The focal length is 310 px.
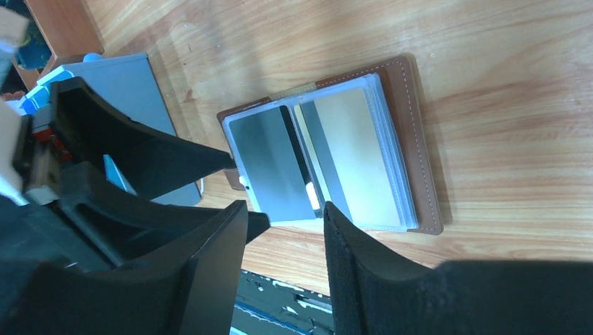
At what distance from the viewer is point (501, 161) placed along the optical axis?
152 mm

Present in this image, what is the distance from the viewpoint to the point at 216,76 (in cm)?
25.3

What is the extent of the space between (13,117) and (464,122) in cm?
21.6

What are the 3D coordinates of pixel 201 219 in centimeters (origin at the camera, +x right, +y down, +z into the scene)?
(-5.1, 2.8, 16.5)

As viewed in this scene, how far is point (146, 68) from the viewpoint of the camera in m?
0.30

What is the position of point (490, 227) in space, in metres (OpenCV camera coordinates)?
(0.106, 0.032, 0.169)

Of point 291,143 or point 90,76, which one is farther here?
point 90,76

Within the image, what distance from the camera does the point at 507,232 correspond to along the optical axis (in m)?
0.16

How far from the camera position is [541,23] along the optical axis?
4.85 inches

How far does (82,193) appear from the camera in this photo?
0.12 metres

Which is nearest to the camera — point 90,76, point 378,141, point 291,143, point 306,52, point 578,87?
point 578,87

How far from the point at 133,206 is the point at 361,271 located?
114 millimetres

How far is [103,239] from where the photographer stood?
0.454 feet

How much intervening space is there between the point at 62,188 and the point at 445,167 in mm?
182

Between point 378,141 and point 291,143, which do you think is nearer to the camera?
point 378,141

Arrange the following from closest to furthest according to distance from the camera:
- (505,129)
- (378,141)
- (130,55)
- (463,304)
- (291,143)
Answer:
(463,304) < (505,129) < (378,141) < (291,143) < (130,55)

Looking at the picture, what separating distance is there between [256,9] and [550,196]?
196mm

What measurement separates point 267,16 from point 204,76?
0.290 ft

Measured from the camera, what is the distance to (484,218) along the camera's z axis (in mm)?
169

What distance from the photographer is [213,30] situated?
23.4 centimetres

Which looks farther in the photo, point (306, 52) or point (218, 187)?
point (218, 187)

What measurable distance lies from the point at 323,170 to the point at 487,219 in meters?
0.10

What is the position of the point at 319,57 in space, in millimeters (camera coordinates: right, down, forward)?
(14, -68, 190)
